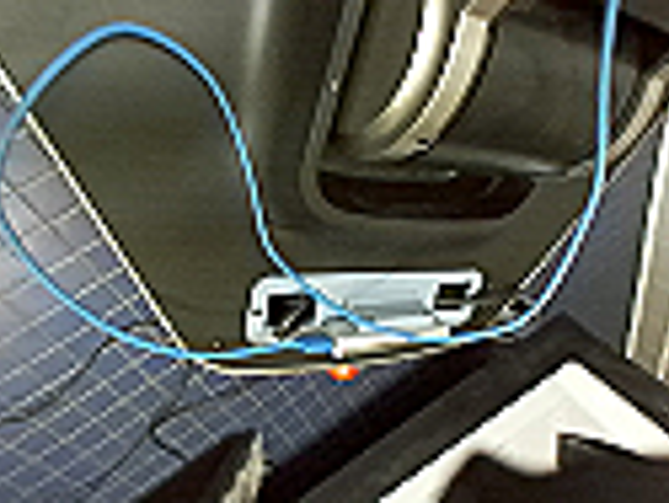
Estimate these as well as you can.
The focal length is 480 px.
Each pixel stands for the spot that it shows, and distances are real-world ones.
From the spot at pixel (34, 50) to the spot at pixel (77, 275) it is 46 centimetres.
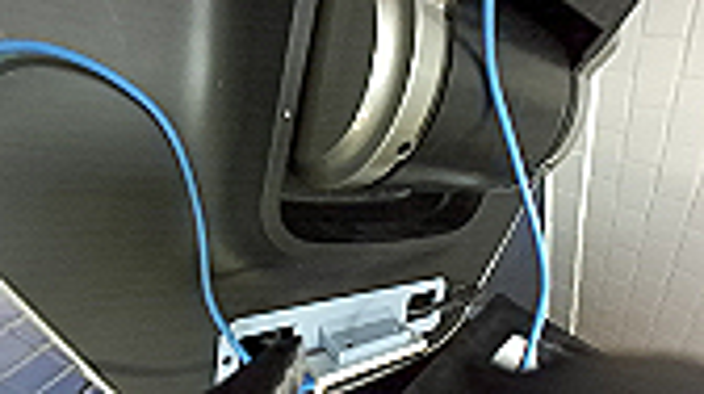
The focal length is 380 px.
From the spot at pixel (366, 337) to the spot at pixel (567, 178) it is 113 centimetres.
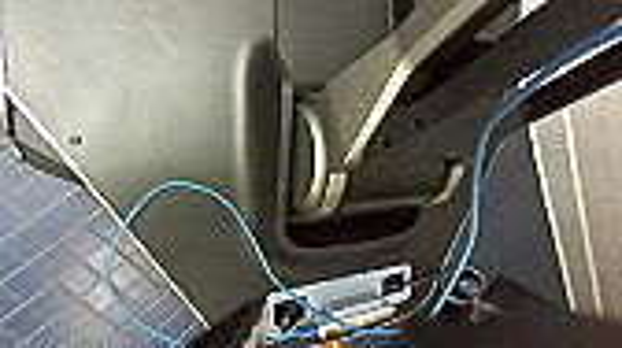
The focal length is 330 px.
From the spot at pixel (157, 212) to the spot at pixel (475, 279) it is 103 centimetres.
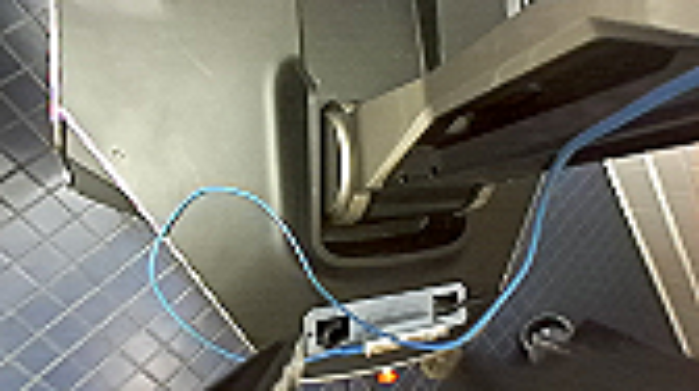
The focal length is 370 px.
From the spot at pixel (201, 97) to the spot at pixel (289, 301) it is 23 centimetres.
